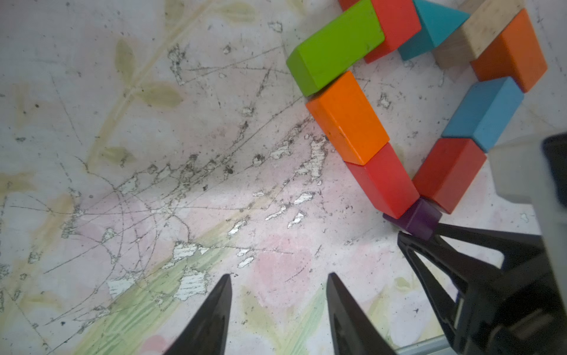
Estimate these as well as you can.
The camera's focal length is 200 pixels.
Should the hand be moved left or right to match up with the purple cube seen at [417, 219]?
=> I'm going with right.
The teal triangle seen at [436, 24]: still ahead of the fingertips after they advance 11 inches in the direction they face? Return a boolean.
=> False
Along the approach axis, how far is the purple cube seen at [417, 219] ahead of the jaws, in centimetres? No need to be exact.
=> 8 centimetres ahead.
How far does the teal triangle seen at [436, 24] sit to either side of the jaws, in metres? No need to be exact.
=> Around 0.11 metres to the right.
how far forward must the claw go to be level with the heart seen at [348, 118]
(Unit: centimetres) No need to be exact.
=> Close to 8 centimetres.
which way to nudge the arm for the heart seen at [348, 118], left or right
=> Looks like right.
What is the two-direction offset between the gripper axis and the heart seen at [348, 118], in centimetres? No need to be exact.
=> Move the gripper 5 centimetres to the right and 6 centimetres up.
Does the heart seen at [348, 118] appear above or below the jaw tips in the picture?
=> In the picture, the heart seen at [348, 118] is above the jaw tips.
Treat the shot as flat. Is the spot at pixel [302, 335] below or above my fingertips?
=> In the shot, the spot at pixel [302, 335] is below the fingertips.
